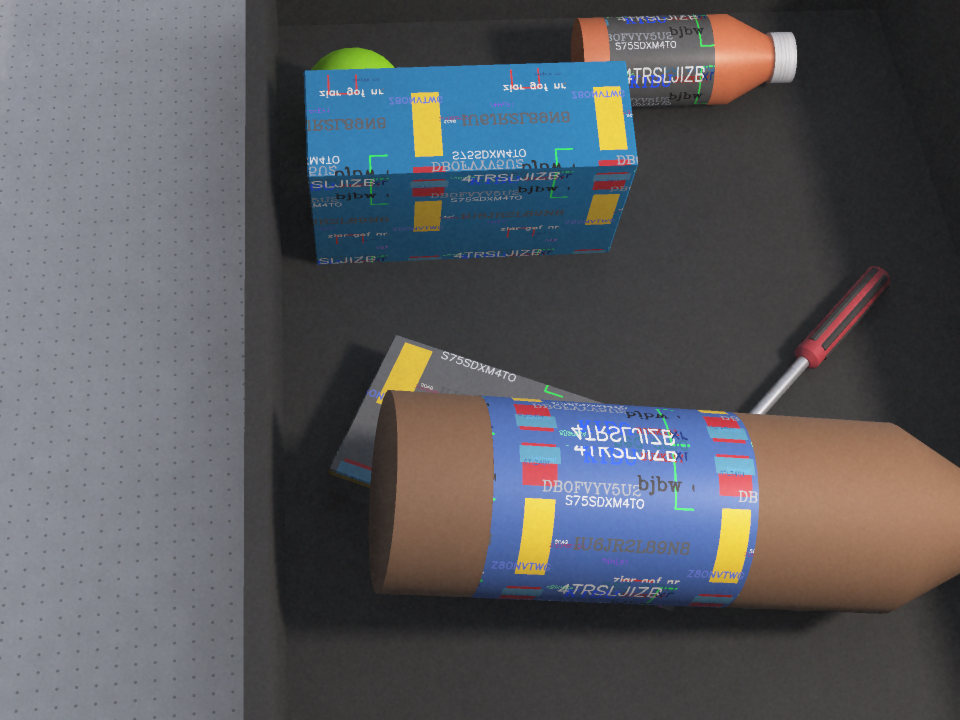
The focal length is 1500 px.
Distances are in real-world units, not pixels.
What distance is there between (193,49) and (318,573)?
36.7cm

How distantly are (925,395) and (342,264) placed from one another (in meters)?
0.323

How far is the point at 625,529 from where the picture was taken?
627 millimetres

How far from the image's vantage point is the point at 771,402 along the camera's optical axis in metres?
0.781

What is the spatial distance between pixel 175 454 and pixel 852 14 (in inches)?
20.27

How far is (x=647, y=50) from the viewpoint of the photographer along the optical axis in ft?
2.840

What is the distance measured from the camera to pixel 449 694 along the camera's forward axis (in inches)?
27.38

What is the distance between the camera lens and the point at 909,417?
0.791m

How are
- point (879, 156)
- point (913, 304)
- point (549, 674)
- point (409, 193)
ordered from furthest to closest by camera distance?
point (879, 156) > point (913, 304) > point (409, 193) > point (549, 674)

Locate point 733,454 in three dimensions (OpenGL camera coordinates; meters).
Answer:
(0.109, -0.040, -0.644)

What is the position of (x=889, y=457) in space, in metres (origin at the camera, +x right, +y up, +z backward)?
(0.180, -0.043, -0.660)

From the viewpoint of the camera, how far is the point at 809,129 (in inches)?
35.57

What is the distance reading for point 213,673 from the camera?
0.700 meters

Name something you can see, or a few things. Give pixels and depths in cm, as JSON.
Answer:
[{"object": "bottle", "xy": [686, 56], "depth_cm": 86.8}]

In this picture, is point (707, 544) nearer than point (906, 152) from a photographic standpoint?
Yes

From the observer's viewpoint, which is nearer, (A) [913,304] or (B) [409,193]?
(B) [409,193]

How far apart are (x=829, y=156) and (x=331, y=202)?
1.030ft

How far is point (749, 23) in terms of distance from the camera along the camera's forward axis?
3.125 ft
